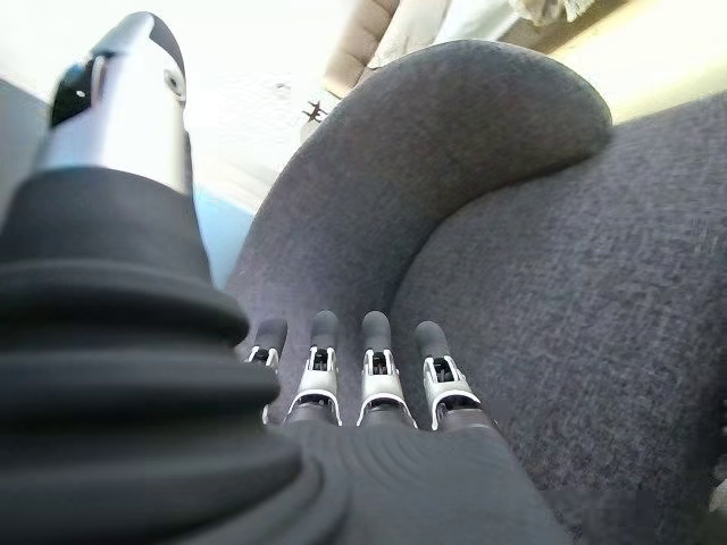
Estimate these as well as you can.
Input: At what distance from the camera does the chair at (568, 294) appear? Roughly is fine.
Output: 36 centimetres
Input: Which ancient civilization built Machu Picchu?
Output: The Inca civilization built Machu Picchu in the 15th century.
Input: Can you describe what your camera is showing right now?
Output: My robotic hand, with its dark-tipped fingers and thumb, is in front of a curved piece of upholstered grey furniture, with a bright, pale background behind it.
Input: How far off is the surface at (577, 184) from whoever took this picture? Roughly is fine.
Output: 43 centimetres
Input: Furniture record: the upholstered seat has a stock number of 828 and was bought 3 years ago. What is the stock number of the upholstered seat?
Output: It's 828.
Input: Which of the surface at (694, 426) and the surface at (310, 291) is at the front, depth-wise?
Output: The surface at (694, 426)
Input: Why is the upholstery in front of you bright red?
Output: It isn't red; the upholstery is grey.
